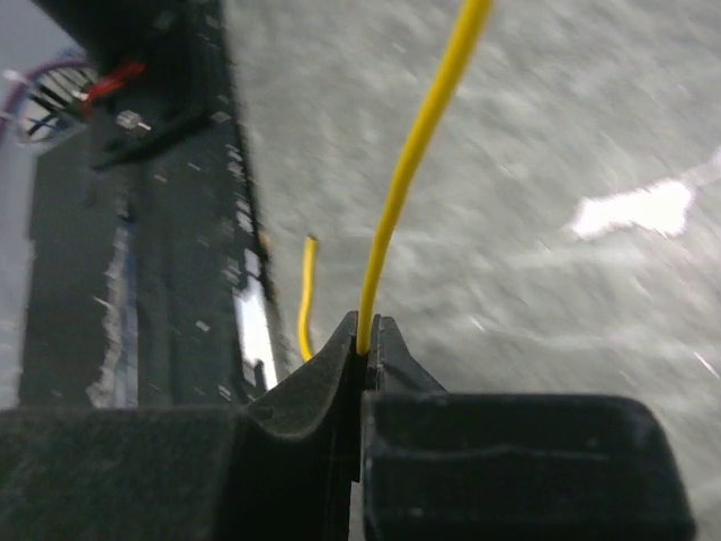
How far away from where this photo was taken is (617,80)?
173mm

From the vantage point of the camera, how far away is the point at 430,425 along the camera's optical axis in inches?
1.28

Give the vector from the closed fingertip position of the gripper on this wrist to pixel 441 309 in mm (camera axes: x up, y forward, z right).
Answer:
(5, 11, 23)

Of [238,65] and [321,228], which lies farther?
[238,65]

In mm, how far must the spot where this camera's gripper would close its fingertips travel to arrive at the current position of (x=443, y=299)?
29

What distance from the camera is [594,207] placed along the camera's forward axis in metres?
0.15

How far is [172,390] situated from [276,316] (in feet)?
0.15

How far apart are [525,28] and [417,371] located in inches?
6.71

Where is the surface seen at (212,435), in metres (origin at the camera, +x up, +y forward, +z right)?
(-0.011, 0.033, -0.010)

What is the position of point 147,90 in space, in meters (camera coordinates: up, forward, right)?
(0.098, 0.271, -0.116)

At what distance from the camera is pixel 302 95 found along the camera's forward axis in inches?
9.31

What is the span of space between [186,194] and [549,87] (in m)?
0.17

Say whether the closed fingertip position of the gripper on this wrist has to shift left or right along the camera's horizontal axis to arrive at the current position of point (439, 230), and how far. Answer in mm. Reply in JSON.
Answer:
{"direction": "right", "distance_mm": 25}

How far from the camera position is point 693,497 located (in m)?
0.11

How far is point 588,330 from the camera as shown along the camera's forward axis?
0.458 ft

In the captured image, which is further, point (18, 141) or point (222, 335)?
point (18, 141)

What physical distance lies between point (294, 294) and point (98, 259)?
104 millimetres

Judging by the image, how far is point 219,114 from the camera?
0.823 feet

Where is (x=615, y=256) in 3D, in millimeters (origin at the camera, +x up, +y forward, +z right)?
(4, 146, 79)

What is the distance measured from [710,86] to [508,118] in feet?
0.22

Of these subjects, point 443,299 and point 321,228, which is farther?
point 321,228

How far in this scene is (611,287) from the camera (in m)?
0.14

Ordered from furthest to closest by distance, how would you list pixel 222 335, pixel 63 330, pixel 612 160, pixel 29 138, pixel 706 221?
pixel 29 138 → pixel 63 330 → pixel 222 335 → pixel 612 160 → pixel 706 221

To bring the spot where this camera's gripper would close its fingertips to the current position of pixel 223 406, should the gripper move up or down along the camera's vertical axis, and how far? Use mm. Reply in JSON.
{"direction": "down", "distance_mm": 30}

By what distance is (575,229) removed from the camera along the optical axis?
0.15m

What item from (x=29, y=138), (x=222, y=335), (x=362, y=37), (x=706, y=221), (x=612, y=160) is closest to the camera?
(x=706, y=221)

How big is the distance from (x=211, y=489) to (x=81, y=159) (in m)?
0.29
